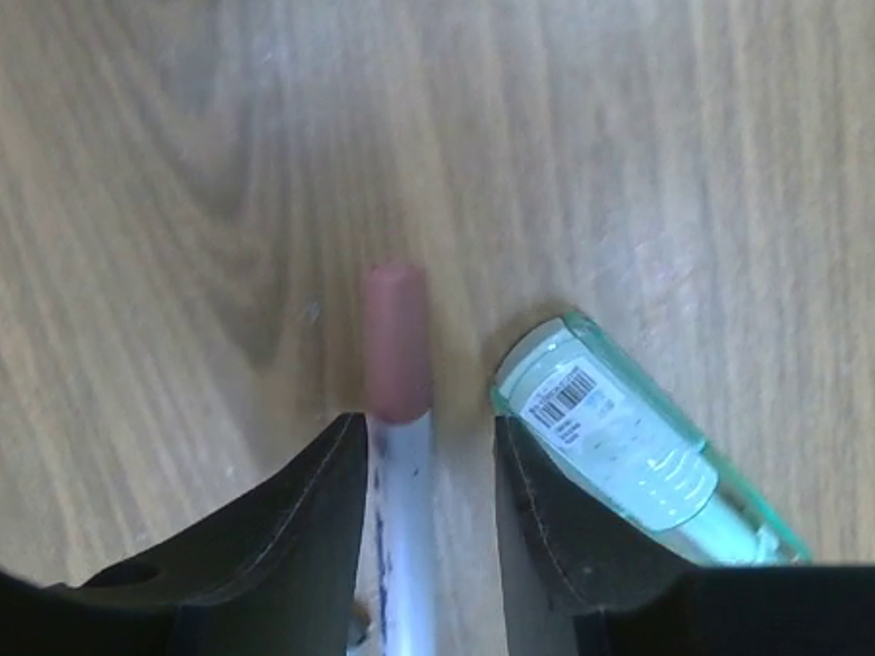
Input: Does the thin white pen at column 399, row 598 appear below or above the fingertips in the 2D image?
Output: below
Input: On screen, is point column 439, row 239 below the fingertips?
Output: no
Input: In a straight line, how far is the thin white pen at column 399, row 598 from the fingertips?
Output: approx. 42 millimeters
